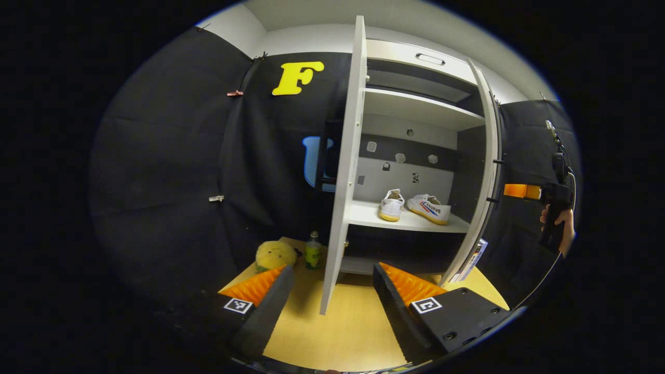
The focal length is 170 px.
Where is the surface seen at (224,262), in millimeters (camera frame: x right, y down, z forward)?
(-707, 561, 834)

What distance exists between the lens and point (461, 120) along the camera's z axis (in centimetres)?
44.7

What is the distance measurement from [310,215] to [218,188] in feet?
1.858

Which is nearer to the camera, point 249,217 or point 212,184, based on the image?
point 212,184

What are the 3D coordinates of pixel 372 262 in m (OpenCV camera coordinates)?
(0.142, 0.290, 0.507)

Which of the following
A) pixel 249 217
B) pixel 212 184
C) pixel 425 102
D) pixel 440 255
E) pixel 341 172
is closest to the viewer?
pixel 341 172

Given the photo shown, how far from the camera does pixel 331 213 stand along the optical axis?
878 millimetres

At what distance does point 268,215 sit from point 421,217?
0.803m

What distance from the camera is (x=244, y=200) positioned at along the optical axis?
88.6 cm

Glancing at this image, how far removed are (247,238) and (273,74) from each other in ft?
3.939

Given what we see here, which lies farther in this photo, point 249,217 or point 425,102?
point 249,217

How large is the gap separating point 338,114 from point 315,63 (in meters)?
0.456

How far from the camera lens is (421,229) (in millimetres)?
443

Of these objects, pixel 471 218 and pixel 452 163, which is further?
pixel 452 163

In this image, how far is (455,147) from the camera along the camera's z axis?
1.974 feet

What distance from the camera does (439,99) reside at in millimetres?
565

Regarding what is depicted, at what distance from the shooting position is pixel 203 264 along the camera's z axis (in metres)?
0.649

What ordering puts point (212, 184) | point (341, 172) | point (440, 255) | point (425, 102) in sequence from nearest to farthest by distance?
1. point (341, 172)
2. point (425, 102)
3. point (440, 255)
4. point (212, 184)

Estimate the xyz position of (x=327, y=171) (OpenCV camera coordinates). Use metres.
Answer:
(-0.020, -0.097, 0.847)

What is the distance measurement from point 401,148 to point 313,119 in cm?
47.7

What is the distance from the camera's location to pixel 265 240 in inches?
37.41

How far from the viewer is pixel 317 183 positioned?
849 mm

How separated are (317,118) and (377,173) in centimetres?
45.3
